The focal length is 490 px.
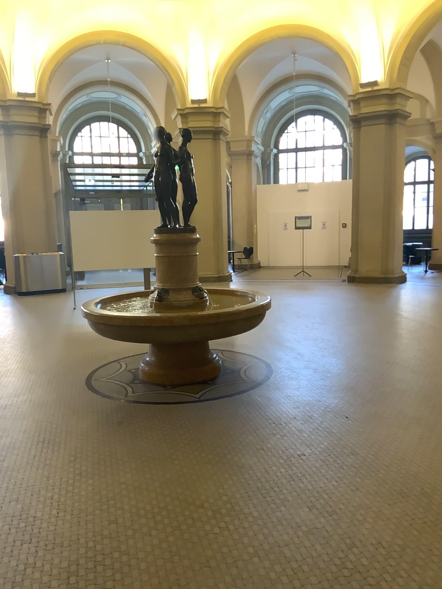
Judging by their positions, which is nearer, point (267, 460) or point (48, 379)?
point (267, 460)

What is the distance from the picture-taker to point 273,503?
2703 millimetres

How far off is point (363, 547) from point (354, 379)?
97.3 inches

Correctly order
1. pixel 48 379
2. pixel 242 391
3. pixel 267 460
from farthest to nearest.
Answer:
1. pixel 48 379
2. pixel 242 391
3. pixel 267 460

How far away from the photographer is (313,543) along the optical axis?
7.77 feet

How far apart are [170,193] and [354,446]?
2.93 meters

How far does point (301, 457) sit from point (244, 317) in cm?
168

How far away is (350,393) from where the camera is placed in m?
4.36

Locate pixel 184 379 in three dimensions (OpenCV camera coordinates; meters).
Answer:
(-0.35, 0.90, 4.78)

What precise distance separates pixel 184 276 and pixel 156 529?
2.80m

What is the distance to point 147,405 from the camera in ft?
14.0

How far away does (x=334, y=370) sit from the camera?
16.3 ft

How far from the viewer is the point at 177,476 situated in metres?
3.03

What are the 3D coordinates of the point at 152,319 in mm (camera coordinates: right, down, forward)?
(-618, 288, 4426)

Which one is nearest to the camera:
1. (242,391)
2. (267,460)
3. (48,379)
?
(267,460)

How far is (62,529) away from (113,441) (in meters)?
1.01

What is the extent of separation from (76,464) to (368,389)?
8.60 ft

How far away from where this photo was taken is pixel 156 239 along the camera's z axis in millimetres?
4918

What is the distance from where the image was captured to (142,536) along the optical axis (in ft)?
8.05

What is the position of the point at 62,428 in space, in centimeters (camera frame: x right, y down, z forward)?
(-123, 109, 379)

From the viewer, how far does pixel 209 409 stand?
413 cm
